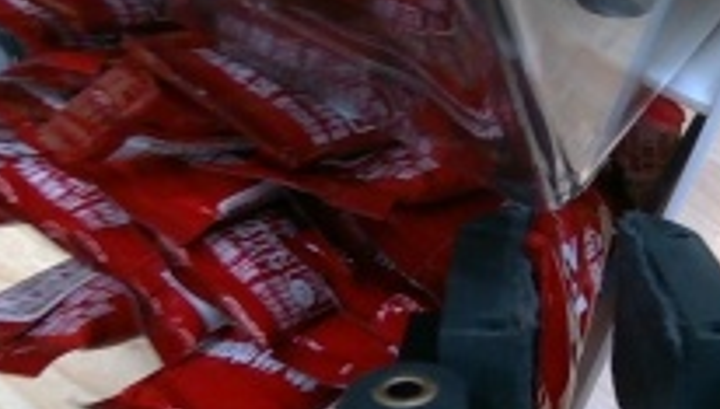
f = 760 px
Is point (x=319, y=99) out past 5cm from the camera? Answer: Yes
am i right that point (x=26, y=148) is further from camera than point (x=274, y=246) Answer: Yes
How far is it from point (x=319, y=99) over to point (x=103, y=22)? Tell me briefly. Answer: I'd say 3.6cm.
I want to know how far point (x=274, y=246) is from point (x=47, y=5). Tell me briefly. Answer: Best guess: 4.5cm.
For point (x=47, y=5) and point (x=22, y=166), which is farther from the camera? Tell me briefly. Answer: Point (x=22, y=166) is farther.
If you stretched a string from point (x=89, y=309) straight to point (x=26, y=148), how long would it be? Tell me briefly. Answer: Around 5.1cm.
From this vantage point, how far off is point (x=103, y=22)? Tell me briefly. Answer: Roughly 11.4cm.
